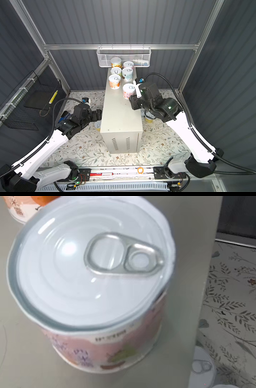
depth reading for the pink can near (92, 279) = 0.10 metres
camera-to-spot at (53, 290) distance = 0.10 metres
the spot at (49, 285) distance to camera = 0.10 metres
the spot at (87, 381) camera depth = 0.14 metres
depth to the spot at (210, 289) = 0.57 metres
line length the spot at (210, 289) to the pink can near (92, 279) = 0.50 metres
